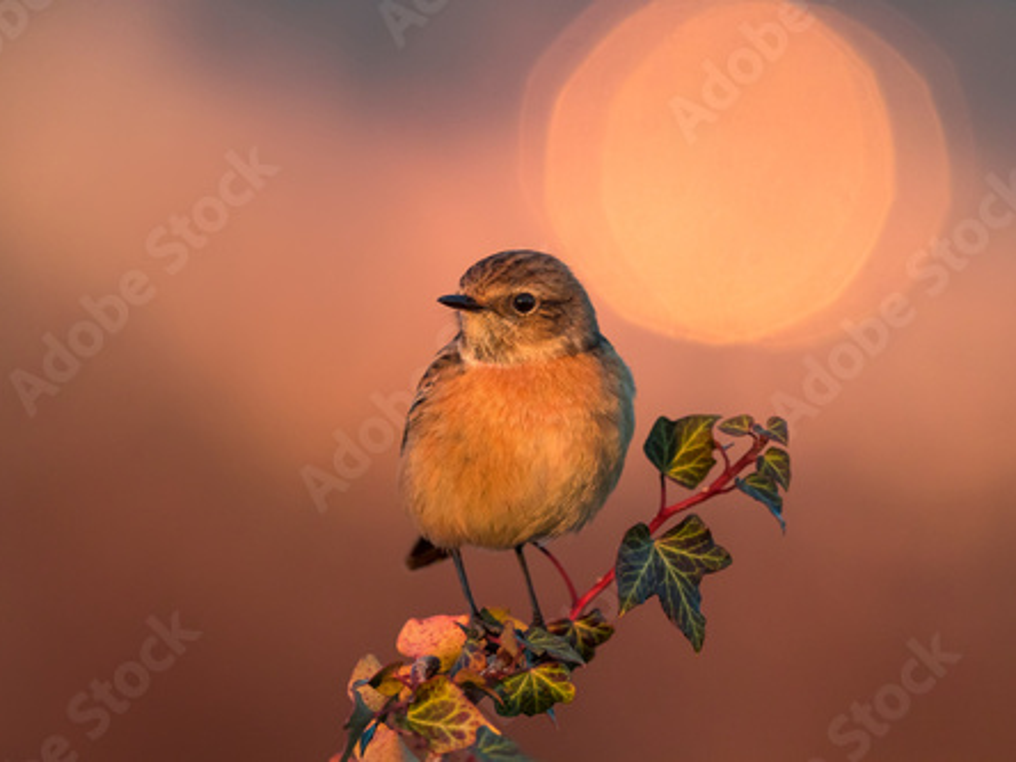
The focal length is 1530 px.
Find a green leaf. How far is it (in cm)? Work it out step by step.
Position in the image: (671, 573)
Edges: (641, 525), (701, 646)
Span in the image = √((701 - 641)² + (646 - 525)²) = 135 px
Physical span ≈ 3.0 cm
Distance = focal length · physical span / span in the image = 1530 · 3.0 / 135 = 34.0 cm
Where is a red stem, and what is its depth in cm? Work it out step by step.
Position in the image: (676, 509)
Edges: (568, 614), (765, 438)
Span in the image = √((765 - 568)² + (614 - 438)²) = 264 px
Physical span ≈ 6.1 cm
Distance = focal length · physical span / span in the image = 1530 · 6.1 / 264 = 35.4 cm
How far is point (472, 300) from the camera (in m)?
0.460
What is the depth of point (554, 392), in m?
0.452
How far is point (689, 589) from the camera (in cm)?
34.6
